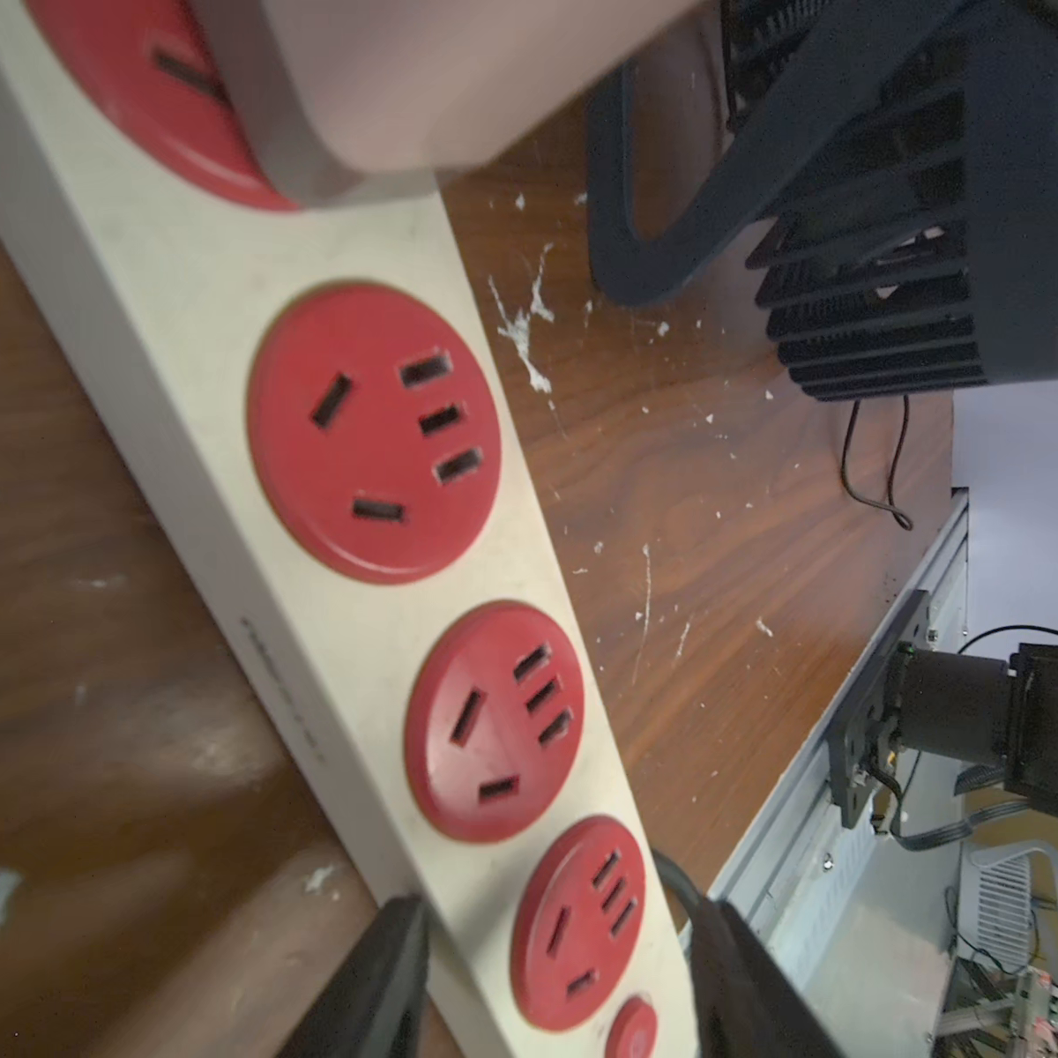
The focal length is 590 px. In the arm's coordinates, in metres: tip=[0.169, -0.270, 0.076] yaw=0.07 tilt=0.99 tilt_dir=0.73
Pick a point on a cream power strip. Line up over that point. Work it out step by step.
Cream power strip: at (221, 304)
Spot straight below the gripper: (540, 904)
Error right in the picture ~ -0.050 m
Error up in the picture ~ 0.077 m
Picture right, in the arm's axes = (cos(yaw), sin(yaw)) = (cos(0.07), sin(0.07)) = (0.998, 0.070)
Picture up, in the arm's axes = (-sin(yaw), cos(yaw)) = (-0.070, 0.998)
Move = error right * picture right + error up * picture up = -0.050 * (0.998, 0.070) + 0.077 * (-0.070, 0.998) = (-0.055, 0.073) m
New position = tip + move = (0.169, -0.270) + (-0.055, 0.073) = (0.114, -0.197) m
Length of the move = sqrt((-0.055)**2 + 0.073**2) = 0.091 m
Already lined up (within 0.02 m)? 0.091 >= 0.02, so no
